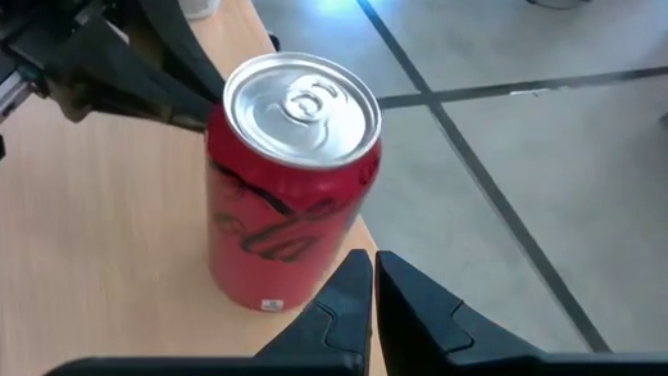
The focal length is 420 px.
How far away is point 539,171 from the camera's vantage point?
179.9cm

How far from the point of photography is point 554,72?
2.283 m

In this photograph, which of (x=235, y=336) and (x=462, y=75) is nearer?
(x=235, y=336)

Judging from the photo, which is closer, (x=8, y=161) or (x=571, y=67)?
(x=8, y=161)

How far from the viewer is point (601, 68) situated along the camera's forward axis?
241.3cm

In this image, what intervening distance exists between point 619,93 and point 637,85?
204mm

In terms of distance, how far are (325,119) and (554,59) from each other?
2.637 metres

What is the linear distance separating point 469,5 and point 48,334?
2.755m

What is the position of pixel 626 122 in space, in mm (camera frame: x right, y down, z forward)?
(1539, -344, 2153)

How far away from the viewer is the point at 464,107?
1.941m

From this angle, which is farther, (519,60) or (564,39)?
(564,39)

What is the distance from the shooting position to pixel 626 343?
1392 millimetres

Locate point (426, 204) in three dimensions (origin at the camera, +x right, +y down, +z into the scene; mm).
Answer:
(347, 63, 1560)

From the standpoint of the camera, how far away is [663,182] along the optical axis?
1.931 metres

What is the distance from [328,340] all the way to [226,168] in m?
0.094

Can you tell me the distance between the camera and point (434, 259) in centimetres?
143.2

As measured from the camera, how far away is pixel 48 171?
0.243m
